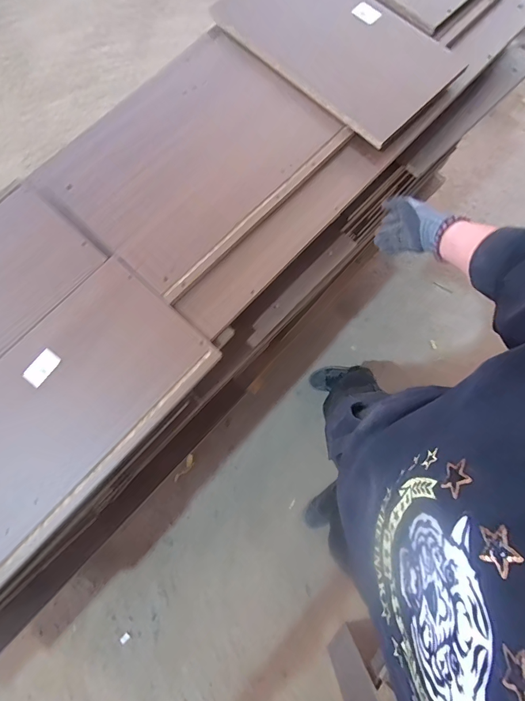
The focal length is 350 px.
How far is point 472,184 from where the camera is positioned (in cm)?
178.6

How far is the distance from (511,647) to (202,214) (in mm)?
773

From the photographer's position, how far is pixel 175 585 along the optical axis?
1324 millimetres

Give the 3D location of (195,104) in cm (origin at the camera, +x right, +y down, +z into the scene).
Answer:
(-15.1, -55.4, 79.7)

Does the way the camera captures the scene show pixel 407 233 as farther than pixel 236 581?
No

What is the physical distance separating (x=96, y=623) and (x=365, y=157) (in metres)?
1.702

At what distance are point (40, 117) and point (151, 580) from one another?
7.276 ft

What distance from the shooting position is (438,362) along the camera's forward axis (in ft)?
5.016

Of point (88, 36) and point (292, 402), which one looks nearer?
point (292, 402)

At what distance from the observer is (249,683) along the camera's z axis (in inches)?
48.28

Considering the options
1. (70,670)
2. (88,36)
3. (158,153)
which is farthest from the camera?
(88,36)

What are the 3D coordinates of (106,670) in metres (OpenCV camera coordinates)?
(-0.586, 1.201, 1.328)

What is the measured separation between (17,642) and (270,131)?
1838mm

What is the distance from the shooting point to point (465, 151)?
70.31 inches

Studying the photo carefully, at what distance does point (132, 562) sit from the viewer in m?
1.317

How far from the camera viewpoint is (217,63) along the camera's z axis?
82.4 cm

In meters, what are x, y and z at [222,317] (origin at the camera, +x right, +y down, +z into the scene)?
(-0.081, -0.067, 0.714)

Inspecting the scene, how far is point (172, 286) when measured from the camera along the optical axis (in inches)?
28.21

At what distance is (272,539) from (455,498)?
1310mm

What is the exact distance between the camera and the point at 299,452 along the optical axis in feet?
4.809

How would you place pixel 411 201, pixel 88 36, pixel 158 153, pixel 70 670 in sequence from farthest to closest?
pixel 88 36, pixel 70 670, pixel 158 153, pixel 411 201

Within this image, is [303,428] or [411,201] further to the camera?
[303,428]

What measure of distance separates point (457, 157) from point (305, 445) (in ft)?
5.273
